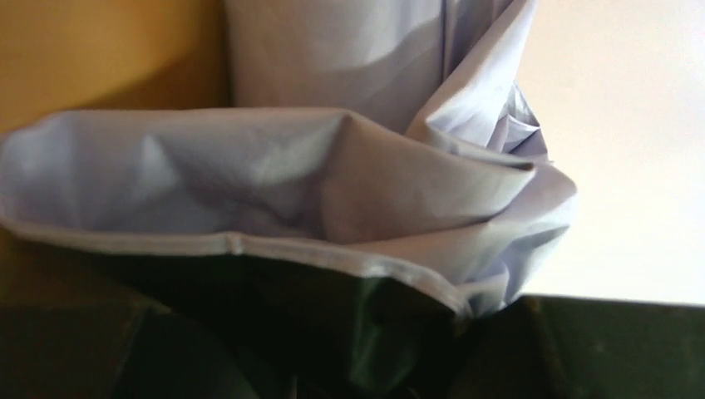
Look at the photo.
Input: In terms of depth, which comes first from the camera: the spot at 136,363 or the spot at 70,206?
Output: The spot at 136,363 is closer to the camera.
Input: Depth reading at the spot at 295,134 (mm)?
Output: 65 mm from the camera.
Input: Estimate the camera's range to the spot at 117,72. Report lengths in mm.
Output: Somewhere near 68 mm.
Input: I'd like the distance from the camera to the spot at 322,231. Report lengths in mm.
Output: The camera is 74 mm from the spot at 322,231.
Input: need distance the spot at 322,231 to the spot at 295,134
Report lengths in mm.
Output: About 21 mm apart.
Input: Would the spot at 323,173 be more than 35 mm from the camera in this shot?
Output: yes
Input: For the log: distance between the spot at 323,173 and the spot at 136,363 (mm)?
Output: About 46 mm.
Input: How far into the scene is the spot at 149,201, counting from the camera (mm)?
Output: The depth is 61 mm.
